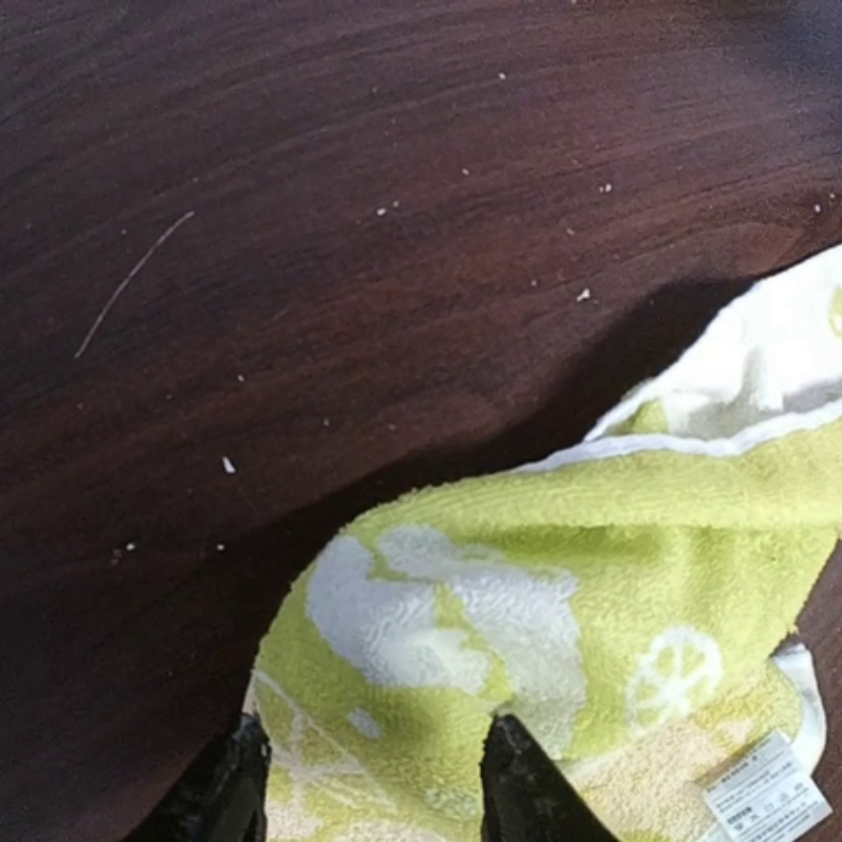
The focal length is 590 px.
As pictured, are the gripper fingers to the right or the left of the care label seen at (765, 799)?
left

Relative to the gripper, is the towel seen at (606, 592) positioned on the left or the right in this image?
right

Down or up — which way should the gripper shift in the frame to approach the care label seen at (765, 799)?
down

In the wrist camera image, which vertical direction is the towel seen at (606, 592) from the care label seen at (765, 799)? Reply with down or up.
up

